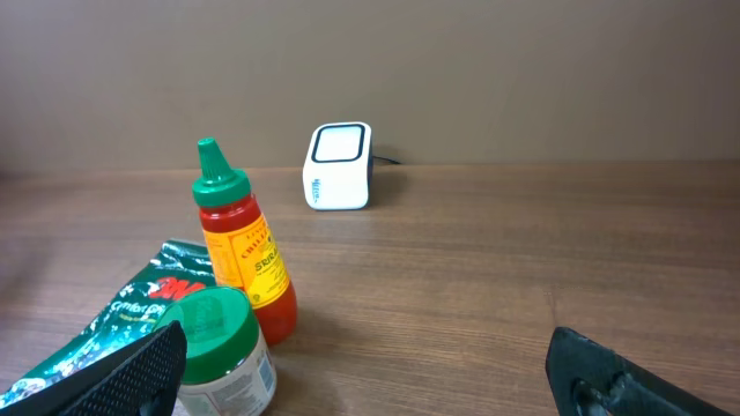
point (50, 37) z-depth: 65 cm
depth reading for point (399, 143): 62 cm
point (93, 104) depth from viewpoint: 70 cm
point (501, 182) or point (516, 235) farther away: point (501, 182)
